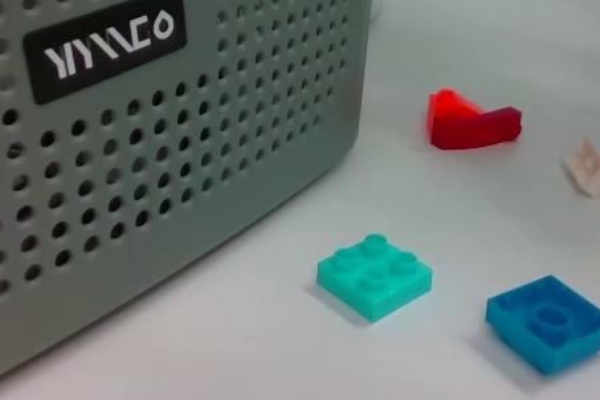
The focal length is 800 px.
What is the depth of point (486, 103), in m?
0.478
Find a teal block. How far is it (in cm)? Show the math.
Location: (375, 276)
Edge pixels: (339, 250), (409, 301)
Span in the image = √((409 − 339)² + (301 − 250)²) = 87 px
Physical span ≈ 3.2 cm
Distance from the camera = focal length × physical span / span in the image = 800 × 3.2 / 87 = 29.4 cm
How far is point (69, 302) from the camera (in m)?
0.261
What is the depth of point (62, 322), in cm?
26.2
